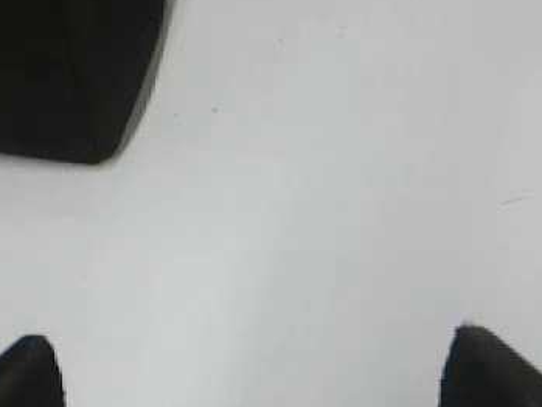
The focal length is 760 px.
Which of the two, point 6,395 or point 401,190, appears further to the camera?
point 401,190

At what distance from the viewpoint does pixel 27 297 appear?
0.338 m

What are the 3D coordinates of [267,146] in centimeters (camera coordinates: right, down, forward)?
(-0.2, -2.8, 38.0)

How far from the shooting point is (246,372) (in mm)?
327

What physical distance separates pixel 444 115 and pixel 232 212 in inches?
4.79

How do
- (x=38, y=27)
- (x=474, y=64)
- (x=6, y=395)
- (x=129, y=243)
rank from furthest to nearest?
(x=474, y=64), (x=129, y=243), (x=38, y=27), (x=6, y=395)

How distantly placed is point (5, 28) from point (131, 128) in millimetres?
99

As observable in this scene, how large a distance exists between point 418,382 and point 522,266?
7.7 centimetres

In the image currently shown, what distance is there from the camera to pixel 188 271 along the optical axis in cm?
34.7

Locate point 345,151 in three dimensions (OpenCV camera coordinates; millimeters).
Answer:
(37, -26, 380)

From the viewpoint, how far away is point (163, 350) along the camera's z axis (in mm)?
330

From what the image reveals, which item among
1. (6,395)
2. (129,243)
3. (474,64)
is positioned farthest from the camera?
(474,64)

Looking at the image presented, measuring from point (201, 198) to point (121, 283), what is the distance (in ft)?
0.184

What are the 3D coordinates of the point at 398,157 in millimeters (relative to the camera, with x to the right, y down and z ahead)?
(63, -23, 380)

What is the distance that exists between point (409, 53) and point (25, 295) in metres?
0.230

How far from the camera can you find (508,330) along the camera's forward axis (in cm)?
34.1

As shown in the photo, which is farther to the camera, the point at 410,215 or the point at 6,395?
the point at 410,215

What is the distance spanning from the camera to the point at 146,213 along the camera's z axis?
360 millimetres

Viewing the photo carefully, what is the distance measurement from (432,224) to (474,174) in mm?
36

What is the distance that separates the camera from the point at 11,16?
288 mm

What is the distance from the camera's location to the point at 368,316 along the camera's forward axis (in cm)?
34.1

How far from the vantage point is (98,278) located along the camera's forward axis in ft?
1.127

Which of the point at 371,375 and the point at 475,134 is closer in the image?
the point at 371,375
